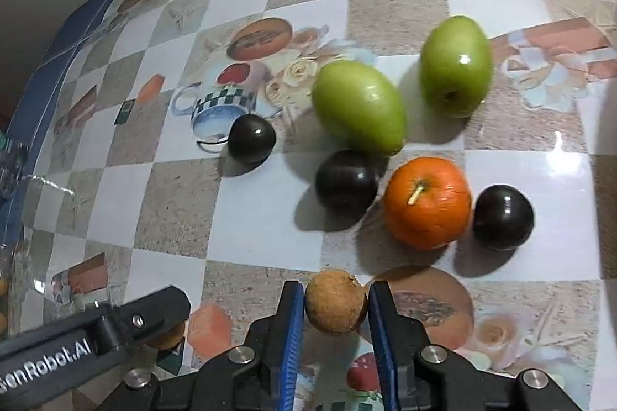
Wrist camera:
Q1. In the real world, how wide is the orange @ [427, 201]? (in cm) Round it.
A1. about 3cm

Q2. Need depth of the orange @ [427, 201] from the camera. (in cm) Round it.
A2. about 12cm

